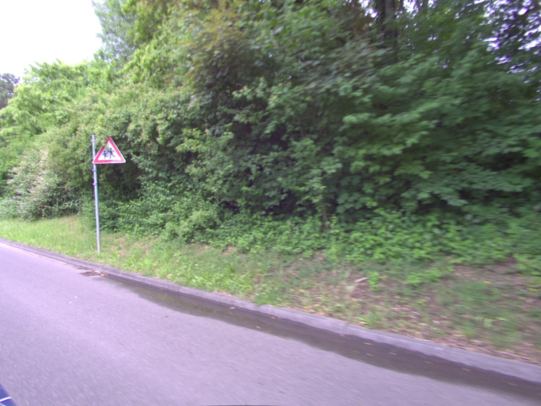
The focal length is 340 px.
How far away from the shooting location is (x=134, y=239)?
904 centimetres

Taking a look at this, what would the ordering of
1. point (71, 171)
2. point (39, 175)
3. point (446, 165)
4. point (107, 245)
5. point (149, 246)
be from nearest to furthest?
point (446, 165) → point (149, 246) → point (107, 245) → point (71, 171) → point (39, 175)

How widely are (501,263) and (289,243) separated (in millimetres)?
3050

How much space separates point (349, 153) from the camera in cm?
646

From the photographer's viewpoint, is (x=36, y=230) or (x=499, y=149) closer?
(x=499, y=149)

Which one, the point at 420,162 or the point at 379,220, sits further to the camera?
the point at 379,220

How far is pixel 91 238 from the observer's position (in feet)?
33.8

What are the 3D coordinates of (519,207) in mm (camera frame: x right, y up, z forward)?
(3581, -69, 5183)

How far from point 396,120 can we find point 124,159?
6.90 m

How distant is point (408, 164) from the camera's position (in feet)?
18.6

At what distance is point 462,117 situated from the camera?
6.02 meters

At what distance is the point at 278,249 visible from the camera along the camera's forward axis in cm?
620

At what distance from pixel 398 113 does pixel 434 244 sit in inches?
75.8

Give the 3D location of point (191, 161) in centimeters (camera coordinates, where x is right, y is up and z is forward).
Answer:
(-194, 98, 820)

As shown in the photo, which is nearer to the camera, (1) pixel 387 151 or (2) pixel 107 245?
(1) pixel 387 151

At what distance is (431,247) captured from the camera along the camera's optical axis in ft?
16.5

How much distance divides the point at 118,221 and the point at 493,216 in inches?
379

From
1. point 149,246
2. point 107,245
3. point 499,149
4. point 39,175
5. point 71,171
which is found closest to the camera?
point 499,149

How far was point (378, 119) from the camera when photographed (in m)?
4.82

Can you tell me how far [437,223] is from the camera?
16.0ft

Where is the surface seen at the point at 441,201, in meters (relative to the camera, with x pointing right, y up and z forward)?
(3.05, 0.03, 6.32)

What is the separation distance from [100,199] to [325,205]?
8.57 m

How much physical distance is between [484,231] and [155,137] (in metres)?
6.54
